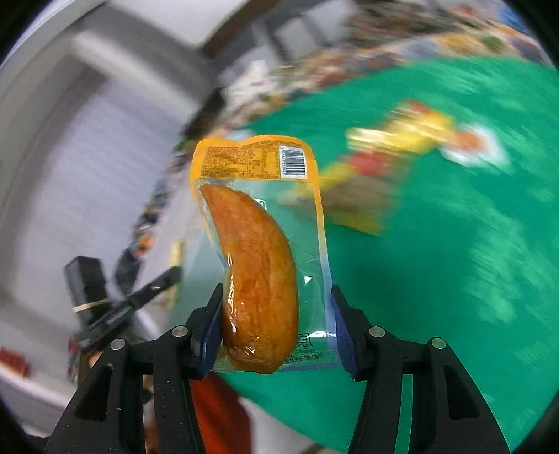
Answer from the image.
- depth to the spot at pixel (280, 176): 6 in
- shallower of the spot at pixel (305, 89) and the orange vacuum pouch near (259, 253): the orange vacuum pouch near (259, 253)
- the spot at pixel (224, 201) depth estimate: 5 in
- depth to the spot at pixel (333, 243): 11 in
